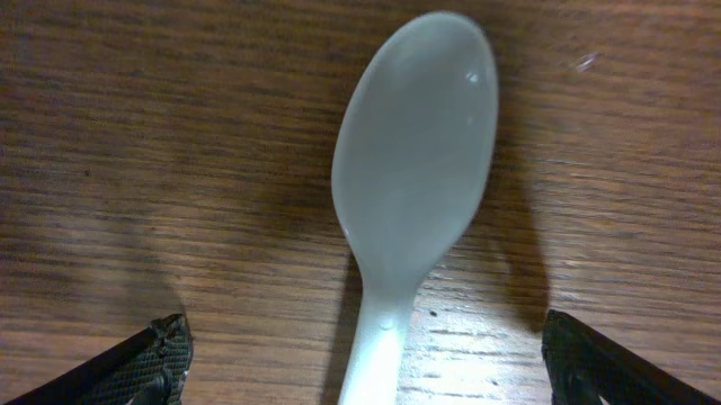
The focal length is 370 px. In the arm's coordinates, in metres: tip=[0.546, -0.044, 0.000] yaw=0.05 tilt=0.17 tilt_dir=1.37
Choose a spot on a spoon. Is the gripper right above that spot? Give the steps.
Spoon: at (417, 136)
Going straight down, the gripper lands at: (356, 335)
Gap right in the picture ~ 0.012 m
Gap up in the picture ~ 0.052 m
Picture right, in the arm's axes = (cos(yaw), sin(yaw)) = (cos(0.05), sin(0.05)) = (0.999, 0.050)
Picture up, in the arm's axes = (-sin(yaw), cos(yaw)) = (-0.050, 0.999)
Move = gap right * picture right + gap up * picture up = 0.012 * (0.999, 0.050) + 0.052 * (-0.050, 0.999) = (0.009, 0.053) m
Target = tip + move = (0.546, -0.044) + (0.009, 0.053) = (0.555, 0.009) m
Distance to move = sqrt(0.009**2 + 0.053**2) = 0.054 m
Lined up (within 0.02 m)? 0.054 >= 0.02, so no
